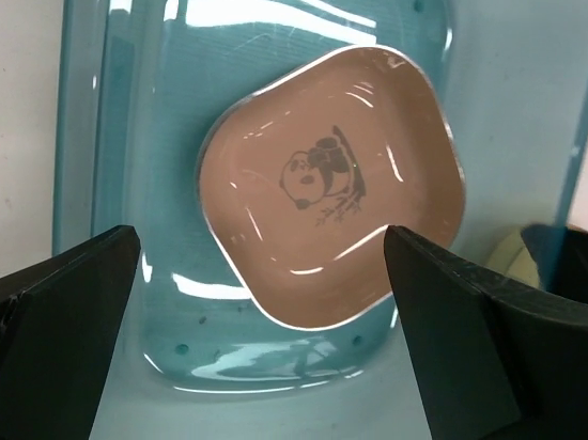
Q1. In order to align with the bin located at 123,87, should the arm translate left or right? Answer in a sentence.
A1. To reach the bin located at 123,87, the hand has to go left.

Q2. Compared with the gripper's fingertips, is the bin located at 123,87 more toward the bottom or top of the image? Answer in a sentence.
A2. The bin located at 123,87 is closer to the top edge than the gripper's fingertips.

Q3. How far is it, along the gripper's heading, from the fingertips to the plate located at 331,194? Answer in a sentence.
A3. Looking down the gripper's axis, the fingertips are behind the plate located at 331,194 by 8.3 cm.

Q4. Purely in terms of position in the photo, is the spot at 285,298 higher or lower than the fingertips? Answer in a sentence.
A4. In the photo, the spot at 285,298 appears lower than the fingertips.

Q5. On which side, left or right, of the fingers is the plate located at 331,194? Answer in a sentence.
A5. From the hand's current position, the plate located at 331,194 is to the right.

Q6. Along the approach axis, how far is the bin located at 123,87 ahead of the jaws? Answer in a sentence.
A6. The forward offset of the bin located at 123,87 from the gripper's fingertips along the gripper's pointing direction is 10.2 cm.

